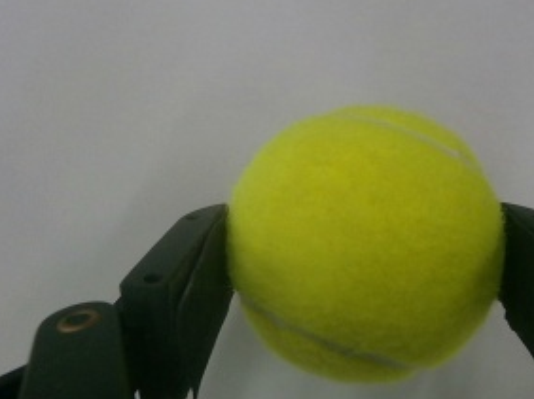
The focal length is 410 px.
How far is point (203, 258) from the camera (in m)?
0.073
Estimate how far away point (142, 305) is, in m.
0.060
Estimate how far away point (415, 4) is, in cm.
19.3
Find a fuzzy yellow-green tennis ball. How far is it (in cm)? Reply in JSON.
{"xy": [364, 220], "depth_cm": 6.9}
